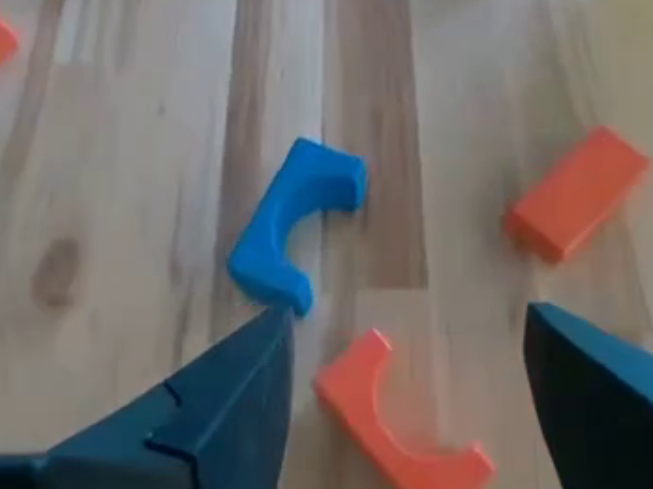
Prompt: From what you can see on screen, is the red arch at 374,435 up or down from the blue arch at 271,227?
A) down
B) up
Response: A)

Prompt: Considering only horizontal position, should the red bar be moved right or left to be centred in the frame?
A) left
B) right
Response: A)

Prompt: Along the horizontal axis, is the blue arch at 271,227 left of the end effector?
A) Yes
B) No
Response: A)

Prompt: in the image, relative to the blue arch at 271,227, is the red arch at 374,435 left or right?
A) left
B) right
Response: B)

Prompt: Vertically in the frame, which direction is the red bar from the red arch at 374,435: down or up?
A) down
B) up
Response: B)

